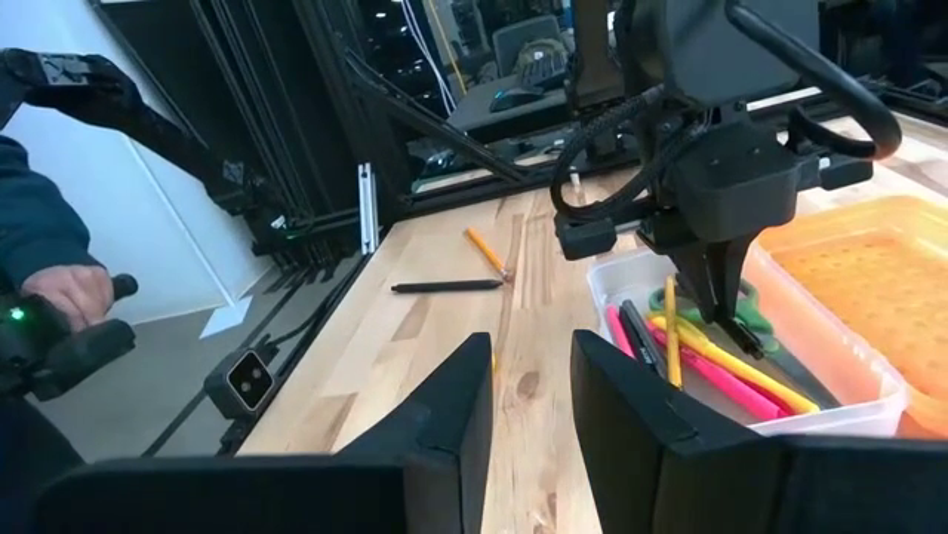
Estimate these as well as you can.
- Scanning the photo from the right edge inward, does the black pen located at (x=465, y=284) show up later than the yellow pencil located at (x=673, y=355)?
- Yes
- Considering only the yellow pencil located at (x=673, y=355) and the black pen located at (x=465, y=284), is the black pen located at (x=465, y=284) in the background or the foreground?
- The background
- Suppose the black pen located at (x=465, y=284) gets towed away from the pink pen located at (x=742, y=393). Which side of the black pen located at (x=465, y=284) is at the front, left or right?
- Left
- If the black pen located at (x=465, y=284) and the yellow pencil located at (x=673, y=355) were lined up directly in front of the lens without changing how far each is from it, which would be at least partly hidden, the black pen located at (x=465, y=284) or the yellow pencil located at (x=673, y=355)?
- The black pen
